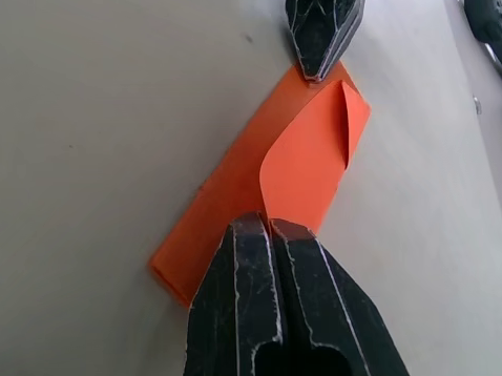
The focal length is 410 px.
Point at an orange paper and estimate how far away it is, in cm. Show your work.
Pixel: (283, 168)
Edges: (224, 156), (319, 226)
Span in the image = sqrt((319 - 224)^2 + (226 - 156)^2) = 118 px
True span ≈ 3.8 cm
Distance = focal length * true span / span in the image = 410 * 3.8 / 118 = 13.2 cm
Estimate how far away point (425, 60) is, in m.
0.311
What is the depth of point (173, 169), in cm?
10.7
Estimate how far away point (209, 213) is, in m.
0.109
